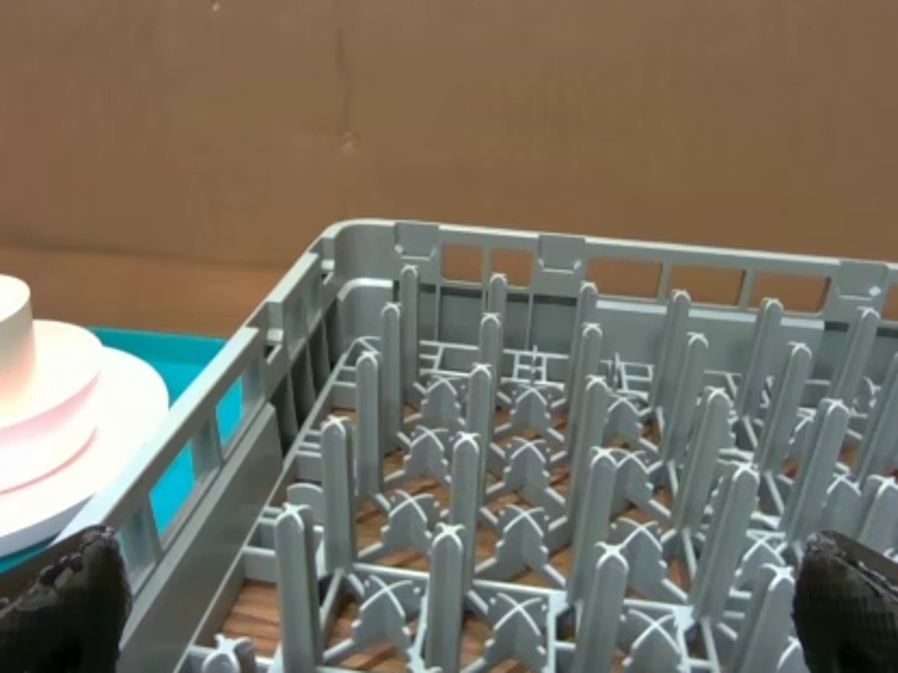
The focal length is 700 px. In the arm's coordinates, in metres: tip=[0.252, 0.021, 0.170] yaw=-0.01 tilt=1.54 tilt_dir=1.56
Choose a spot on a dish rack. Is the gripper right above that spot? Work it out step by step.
Dish rack: at (529, 473)
Spot straight below the gripper: below the image
Offset right in the image ≈ 0.044 m
Offset up in the image ≈ 0.217 m
Image right, in the arm's axes = (cos(yaw), sin(yaw)) = (cos(-0.01), sin(-0.01)) = (1.000, -0.010)
Image up, in the arm's axes = (-sin(yaw), cos(yaw)) = (0.010, 1.000)
Move = offset right × image right + offset up × image up = 0.044 × (1.000, -0.010) + 0.217 × (0.010, 1.000) = (0.046, 0.217) m
New position = tip + move = (0.252, 0.021) + (0.046, 0.217) = (0.298, 0.238) m
Length of the move = √(0.046² + 0.217²) = 0.222 m
Lined up (within 0.02 m)? 0.222 ≥ 0.02, so no
